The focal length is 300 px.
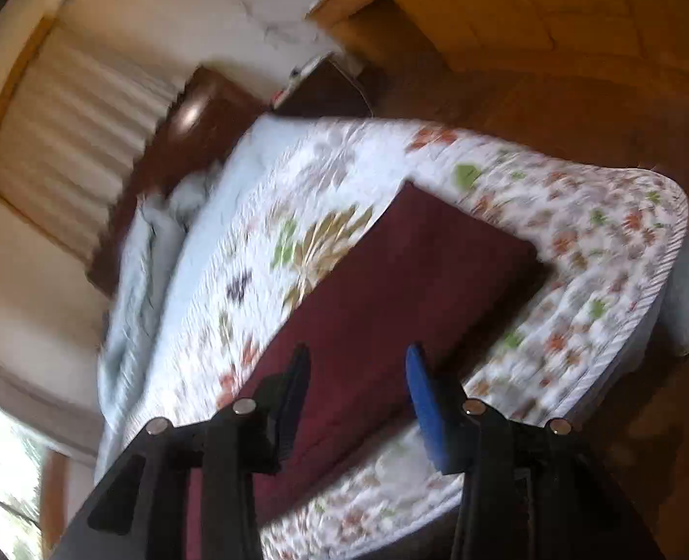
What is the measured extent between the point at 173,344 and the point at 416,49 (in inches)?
81.67

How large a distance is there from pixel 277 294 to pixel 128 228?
6.539ft

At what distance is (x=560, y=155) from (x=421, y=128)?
0.673 metres

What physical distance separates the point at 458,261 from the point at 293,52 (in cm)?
214.5

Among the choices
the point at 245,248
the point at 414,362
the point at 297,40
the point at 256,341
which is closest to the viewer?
the point at 414,362

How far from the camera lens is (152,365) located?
1004 mm

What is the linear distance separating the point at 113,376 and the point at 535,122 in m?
2.091

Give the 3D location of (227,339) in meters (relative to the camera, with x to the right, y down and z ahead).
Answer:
(-0.187, 0.096, 0.448)

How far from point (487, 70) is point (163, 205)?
72.72 inches

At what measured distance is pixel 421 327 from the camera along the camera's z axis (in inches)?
7.64

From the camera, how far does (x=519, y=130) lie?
0.822 meters

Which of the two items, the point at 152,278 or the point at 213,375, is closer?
the point at 213,375

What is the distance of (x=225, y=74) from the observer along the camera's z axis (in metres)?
1.535

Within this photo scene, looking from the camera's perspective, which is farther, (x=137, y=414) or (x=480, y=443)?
(x=137, y=414)

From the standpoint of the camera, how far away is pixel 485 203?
0.234 meters

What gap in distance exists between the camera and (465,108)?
3.510 feet

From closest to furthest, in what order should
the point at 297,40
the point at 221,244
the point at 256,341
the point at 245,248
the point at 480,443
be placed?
the point at 480,443 → the point at 256,341 → the point at 245,248 → the point at 221,244 → the point at 297,40

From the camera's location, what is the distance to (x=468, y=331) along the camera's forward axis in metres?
0.176

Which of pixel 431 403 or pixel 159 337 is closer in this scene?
pixel 431 403

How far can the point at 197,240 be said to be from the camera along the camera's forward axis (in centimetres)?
116.7

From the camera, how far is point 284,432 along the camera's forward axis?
0.248 feet

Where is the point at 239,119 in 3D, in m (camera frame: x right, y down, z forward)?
(-0.671, -0.999, 1.600)

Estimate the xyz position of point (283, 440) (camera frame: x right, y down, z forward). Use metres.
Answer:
(-0.017, 0.045, 0.074)
